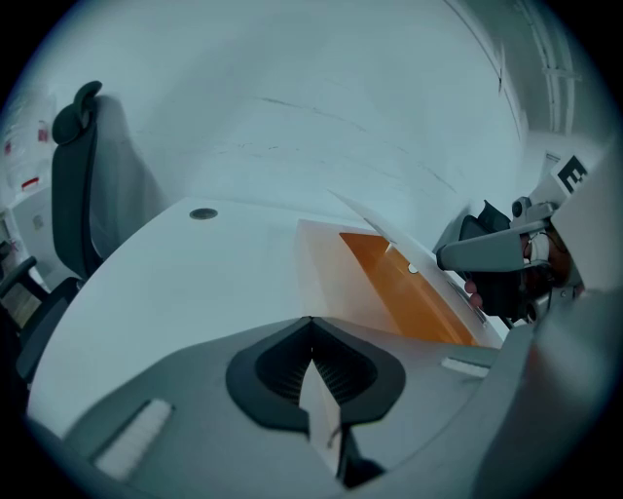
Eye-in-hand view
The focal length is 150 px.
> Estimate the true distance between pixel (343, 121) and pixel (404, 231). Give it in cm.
56.7 centimeters
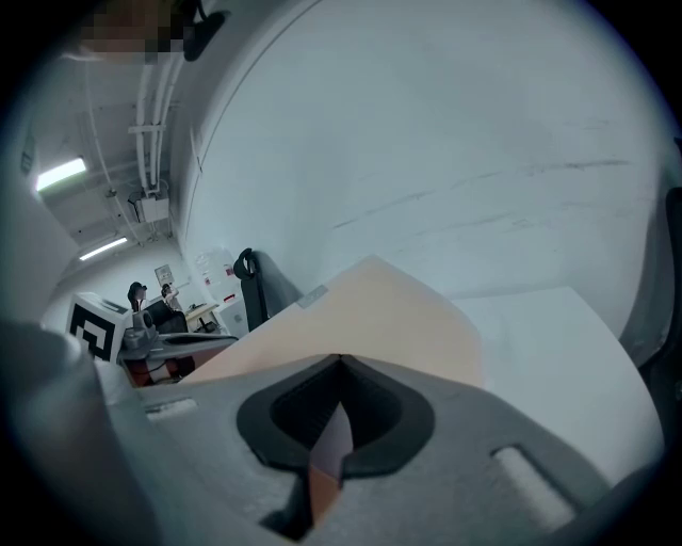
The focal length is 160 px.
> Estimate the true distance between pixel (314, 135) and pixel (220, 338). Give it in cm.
65.6 centimeters
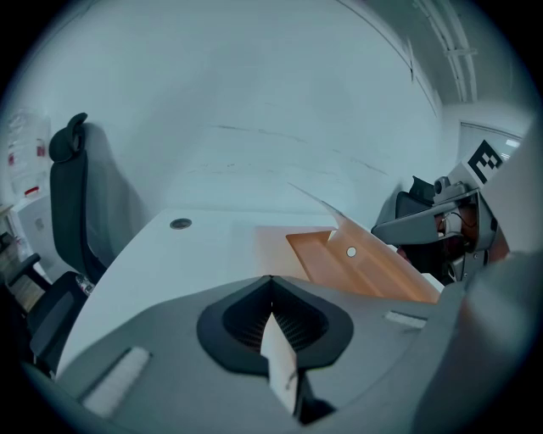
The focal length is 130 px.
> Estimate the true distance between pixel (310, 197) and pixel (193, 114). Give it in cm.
57.8 centimeters
